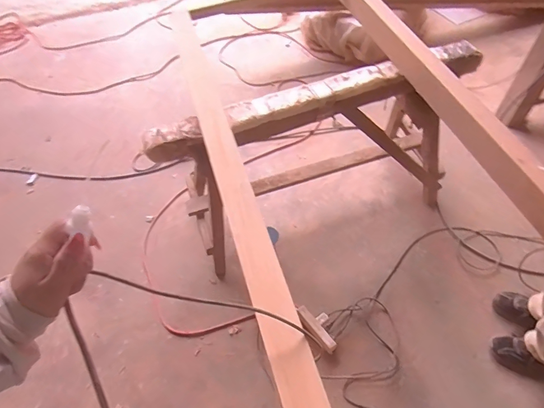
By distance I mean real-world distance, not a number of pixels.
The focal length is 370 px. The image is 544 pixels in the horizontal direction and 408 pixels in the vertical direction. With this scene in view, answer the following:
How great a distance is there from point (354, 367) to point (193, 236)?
2.628 feet

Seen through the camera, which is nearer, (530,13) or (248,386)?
(248,386)

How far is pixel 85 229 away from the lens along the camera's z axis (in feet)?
1.25

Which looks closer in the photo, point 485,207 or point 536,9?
point 485,207

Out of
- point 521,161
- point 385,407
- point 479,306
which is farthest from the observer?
point 479,306

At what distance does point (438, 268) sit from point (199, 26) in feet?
6.62

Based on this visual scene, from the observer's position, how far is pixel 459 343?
129.2cm

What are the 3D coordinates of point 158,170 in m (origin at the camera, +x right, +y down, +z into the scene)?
(-0.587, -0.175, 1.913)

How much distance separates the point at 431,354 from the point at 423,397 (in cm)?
14.5

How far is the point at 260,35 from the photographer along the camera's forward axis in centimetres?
254.0

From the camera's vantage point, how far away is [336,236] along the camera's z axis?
157.2cm

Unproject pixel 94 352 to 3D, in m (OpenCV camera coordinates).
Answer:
(-0.638, 0.536, 1.338)

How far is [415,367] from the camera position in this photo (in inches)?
50.14

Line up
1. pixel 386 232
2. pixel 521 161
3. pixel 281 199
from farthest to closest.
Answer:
pixel 281 199, pixel 386 232, pixel 521 161

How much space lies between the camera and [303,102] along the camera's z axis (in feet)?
3.93

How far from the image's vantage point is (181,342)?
1.36 metres

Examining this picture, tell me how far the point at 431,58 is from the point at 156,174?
1346mm

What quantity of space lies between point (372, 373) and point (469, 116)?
868 millimetres

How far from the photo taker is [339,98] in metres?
1.23

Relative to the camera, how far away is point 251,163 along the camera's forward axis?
188.2 centimetres

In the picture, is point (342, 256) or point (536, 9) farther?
point (536, 9)

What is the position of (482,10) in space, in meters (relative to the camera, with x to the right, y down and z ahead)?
(1.285, -1.184, 2.266)

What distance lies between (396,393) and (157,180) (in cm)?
140.2
